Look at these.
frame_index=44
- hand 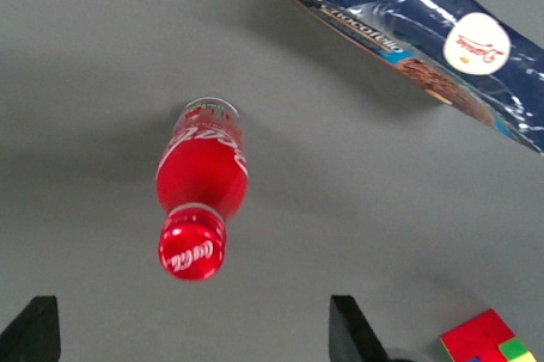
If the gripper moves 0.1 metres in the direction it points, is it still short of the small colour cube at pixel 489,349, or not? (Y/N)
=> Y
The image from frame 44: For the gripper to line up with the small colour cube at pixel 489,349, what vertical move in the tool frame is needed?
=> Down: 0.151 metres
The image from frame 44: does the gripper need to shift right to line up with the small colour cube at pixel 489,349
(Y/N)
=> Y
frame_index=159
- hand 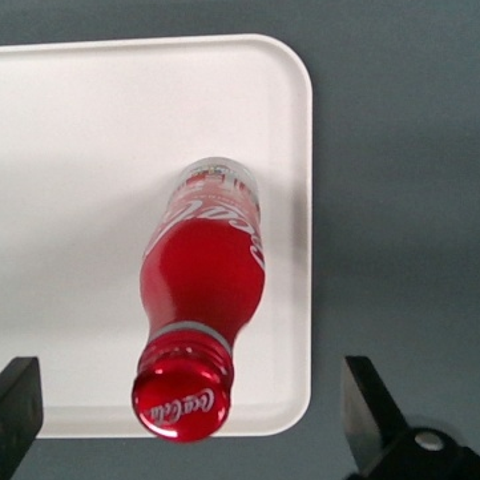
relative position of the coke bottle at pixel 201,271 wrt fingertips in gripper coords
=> Right: 0.003 metres, up: 0.020 metres and forward: 0.032 metres
